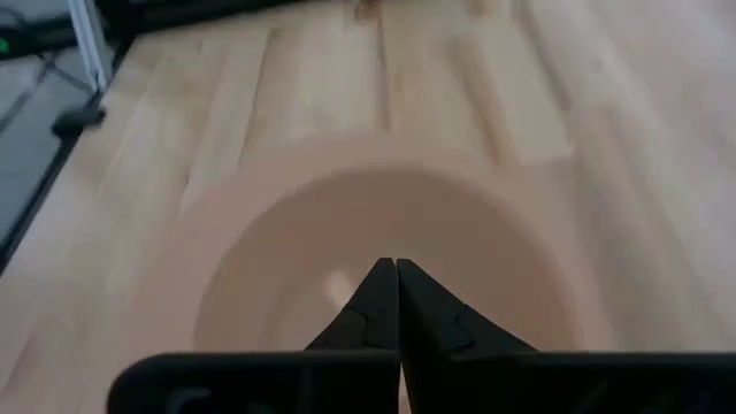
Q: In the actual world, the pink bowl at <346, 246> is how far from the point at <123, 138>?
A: roughly 11.7in
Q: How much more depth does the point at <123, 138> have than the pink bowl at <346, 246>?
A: roughly 6.1in
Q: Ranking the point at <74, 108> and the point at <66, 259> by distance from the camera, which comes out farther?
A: the point at <74, 108>
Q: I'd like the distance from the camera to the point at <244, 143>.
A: roughly 13.5in
